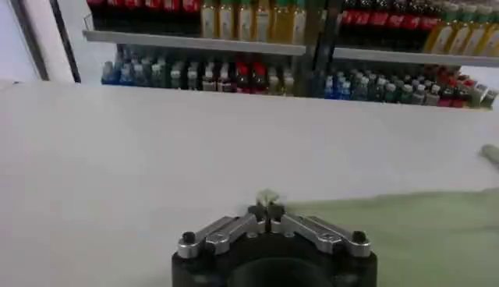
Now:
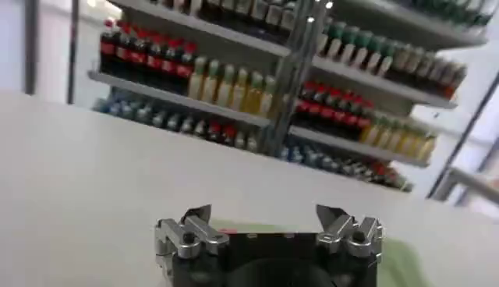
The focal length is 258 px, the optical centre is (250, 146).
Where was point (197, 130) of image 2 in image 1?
[223, 76]
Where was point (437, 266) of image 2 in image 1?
out of view
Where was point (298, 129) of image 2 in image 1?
[343, 49]
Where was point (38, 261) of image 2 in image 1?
out of view
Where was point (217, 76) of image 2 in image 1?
[233, 1]
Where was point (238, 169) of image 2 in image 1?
[299, 133]
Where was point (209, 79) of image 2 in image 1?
[224, 8]
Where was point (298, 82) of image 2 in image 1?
out of view
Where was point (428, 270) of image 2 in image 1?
out of view
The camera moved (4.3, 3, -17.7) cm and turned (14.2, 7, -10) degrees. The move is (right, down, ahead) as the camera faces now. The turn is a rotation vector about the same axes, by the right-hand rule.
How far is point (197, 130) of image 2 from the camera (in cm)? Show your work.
Match in image 1: (223, 76)
Lens distortion: small
Without the rotation = (223, 76) rotated by (-14.2, -7, 10) degrees = (199, 134)
Shift in y = 134 - 130 = 4 px, too small to triangulate
Estimated depth ≈ 133.5 cm
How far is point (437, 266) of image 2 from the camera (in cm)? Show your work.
Match in image 1: out of view, so can't triangulate
Estimated depth ≈ 41.0 cm
